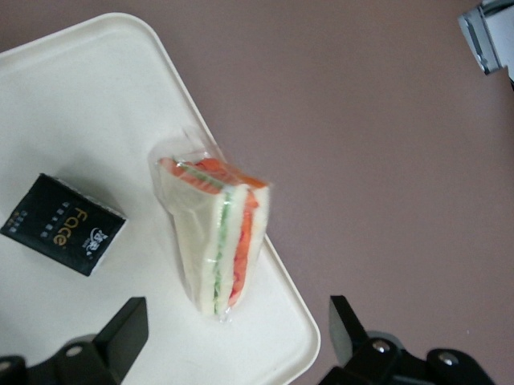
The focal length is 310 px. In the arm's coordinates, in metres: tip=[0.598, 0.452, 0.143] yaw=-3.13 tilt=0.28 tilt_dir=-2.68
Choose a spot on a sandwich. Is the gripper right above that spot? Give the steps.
Sandwich: at (216, 237)
Going straight down, the gripper lands at: (222, 263)
Offset right in the picture ≈ -0.006 m
Offset up in the picture ≈ 0.022 m
Picture right, in the arm's axes = (cos(yaw), sin(yaw)) = (cos(-3.13), sin(-3.13)) = (-1.000, -0.012)
Picture up, in the arm's axes = (-sin(yaw), cos(yaw)) = (0.012, -1.000)
Move = offset right × picture right + offset up × picture up = -0.006 × (-1.000, -0.012) + 0.022 × (0.012, -1.000) = (0.006, -0.022) m
Goal = tip + move = (0.598, 0.452) + (0.006, -0.022) = (0.604, 0.430) m
Length of the move = √(0.006² + (-0.022)²) = 0.023 m
Lined up (within 0.02 m)? 0.023 ≥ 0.02, so no
